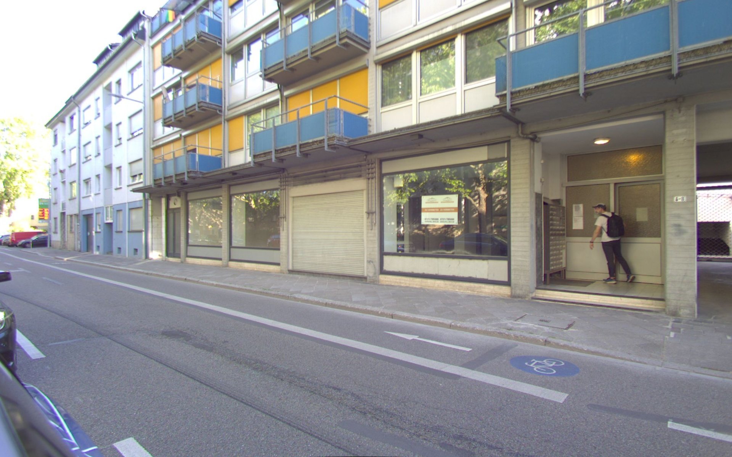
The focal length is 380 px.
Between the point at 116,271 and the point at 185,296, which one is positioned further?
the point at 116,271

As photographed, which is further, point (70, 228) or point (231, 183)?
point (70, 228)

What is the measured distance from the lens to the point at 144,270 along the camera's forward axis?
1618 centimetres

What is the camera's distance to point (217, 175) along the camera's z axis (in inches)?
566

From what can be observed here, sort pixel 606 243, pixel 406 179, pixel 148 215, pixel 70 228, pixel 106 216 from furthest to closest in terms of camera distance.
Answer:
pixel 70 228 → pixel 106 216 → pixel 148 215 → pixel 406 179 → pixel 606 243

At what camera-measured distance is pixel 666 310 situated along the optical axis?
6.52m

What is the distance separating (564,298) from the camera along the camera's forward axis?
757 cm

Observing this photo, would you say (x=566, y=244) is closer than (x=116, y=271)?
Yes

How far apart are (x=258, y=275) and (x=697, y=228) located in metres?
11.5

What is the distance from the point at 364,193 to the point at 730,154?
927 cm

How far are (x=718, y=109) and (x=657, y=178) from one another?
92.3 inches

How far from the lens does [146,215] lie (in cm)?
2159

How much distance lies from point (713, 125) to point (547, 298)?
395cm

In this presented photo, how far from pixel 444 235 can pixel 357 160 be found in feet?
35.2

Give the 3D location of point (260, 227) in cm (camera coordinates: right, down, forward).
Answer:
(-567, 4, 2156)

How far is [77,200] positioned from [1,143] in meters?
66.3

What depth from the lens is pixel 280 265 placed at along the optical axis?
13.3 m

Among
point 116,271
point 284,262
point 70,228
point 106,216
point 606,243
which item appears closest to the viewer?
point 606,243

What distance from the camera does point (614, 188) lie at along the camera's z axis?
8.87 m

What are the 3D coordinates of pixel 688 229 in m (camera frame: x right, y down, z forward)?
(5.30, 0.04, 6.14)

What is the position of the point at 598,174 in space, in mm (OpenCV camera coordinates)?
(5726, -1245, 9156)

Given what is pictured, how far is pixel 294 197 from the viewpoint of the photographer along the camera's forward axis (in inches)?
509

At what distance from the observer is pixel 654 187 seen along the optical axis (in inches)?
332
